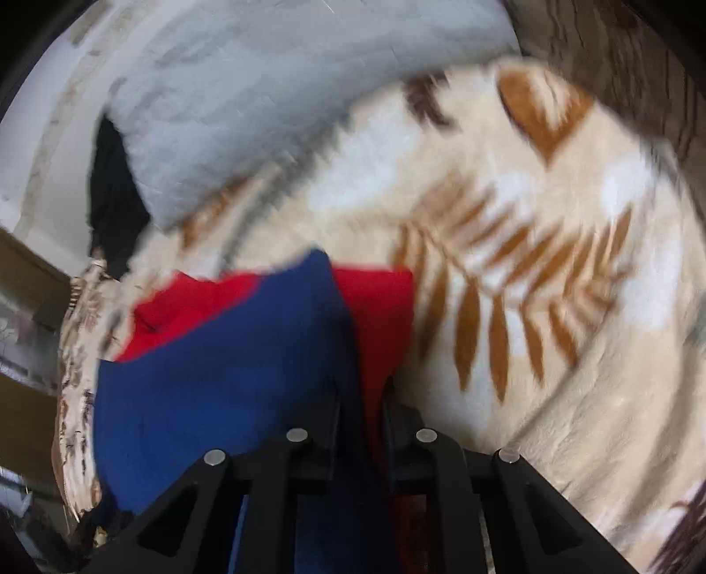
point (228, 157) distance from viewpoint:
24.1 cm
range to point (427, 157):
17.2 cm
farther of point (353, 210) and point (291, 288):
point (353, 210)
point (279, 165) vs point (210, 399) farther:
point (279, 165)
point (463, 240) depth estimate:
14.4 cm
